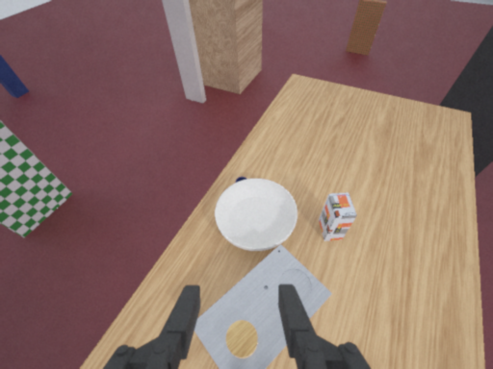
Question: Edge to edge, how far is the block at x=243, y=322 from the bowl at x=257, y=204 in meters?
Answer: 0.011 meters

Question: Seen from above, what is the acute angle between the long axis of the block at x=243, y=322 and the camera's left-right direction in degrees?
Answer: 41 deg

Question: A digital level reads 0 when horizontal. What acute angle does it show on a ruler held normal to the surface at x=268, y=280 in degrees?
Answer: 90 deg

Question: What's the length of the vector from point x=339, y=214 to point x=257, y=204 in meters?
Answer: 0.187 meters

